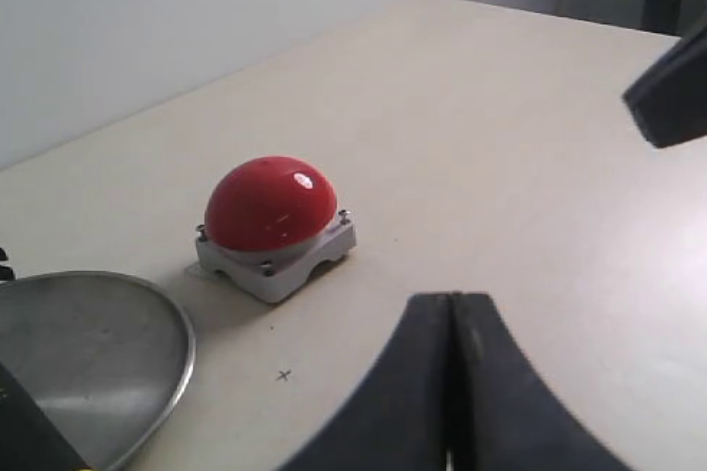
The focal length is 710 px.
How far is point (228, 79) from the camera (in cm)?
83.0
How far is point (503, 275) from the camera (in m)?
0.507
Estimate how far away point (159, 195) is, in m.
0.602
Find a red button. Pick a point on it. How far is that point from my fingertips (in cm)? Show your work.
Where the fingertips would meet: pixel (458, 344), depth ≈ 12.0 cm
Red button: pixel (272, 202), depth ≈ 48.0 cm
Ahead = object depth − fingertip depth = 48.0 − 12.0 = 36.0 cm
Right of the fingertips ≈ -12.0 cm
Down from the fingertips ≈ 0.0 cm
Distance = √(ahead² + right² + down²) = √(36.0² + (-12.0)² + 0.0²) = 37.9 cm
